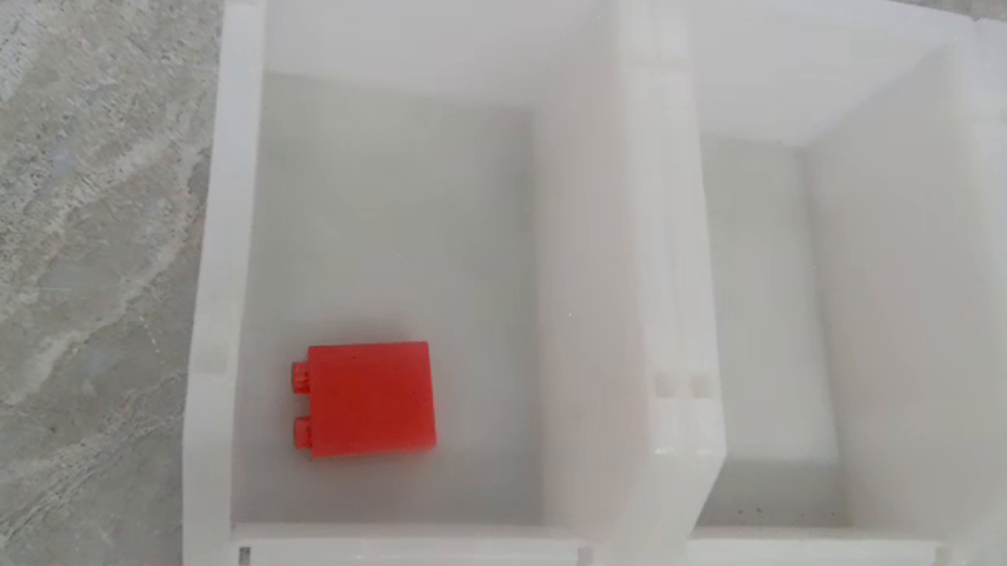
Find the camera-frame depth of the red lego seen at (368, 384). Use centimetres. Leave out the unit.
24.2
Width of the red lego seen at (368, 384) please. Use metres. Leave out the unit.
0.037
